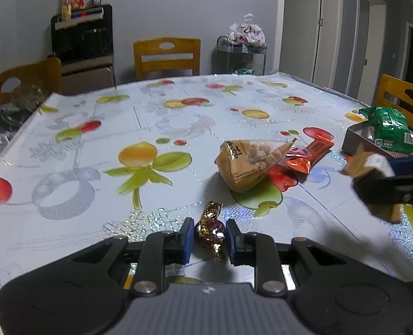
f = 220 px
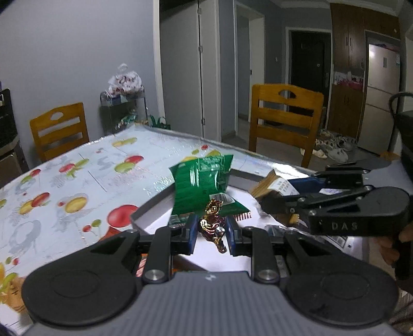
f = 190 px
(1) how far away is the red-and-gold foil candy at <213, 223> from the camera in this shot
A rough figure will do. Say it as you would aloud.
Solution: fourteen centimetres
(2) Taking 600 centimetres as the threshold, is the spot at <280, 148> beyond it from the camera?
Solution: no
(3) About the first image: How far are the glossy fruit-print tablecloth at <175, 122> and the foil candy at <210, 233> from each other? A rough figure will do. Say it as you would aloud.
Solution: twenty-six centimetres
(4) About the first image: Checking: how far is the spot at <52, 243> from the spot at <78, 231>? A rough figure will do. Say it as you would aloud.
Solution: three centimetres
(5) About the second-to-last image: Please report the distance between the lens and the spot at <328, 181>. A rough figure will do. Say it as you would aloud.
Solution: twenty-four centimetres
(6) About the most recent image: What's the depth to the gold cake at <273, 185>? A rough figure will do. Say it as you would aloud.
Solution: twenty centimetres
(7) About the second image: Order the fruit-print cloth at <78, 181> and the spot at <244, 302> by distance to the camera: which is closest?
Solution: the spot at <244, 302>
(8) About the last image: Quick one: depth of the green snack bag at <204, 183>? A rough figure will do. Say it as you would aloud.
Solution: twenty-five centimetres
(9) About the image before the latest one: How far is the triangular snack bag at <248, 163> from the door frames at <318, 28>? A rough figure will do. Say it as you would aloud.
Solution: two hundred sixty-six centimetres
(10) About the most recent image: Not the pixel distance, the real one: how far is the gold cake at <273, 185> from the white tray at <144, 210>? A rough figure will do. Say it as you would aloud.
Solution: eighteen centimetres
